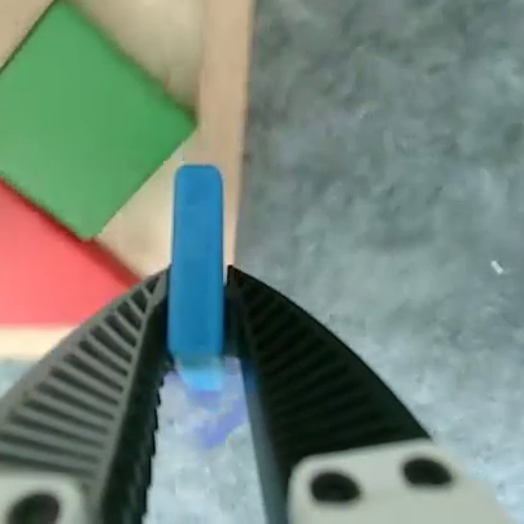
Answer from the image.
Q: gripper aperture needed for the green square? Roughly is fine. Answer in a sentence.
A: The breadth of the green square is about 35 mm.
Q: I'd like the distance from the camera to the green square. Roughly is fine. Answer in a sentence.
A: Looking through the camera, the green square is about 116 mm away.
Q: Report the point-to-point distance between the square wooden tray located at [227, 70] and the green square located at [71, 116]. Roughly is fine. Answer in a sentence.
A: The real-world distance between the square wooden tray and the green square is approximately 32 mm.
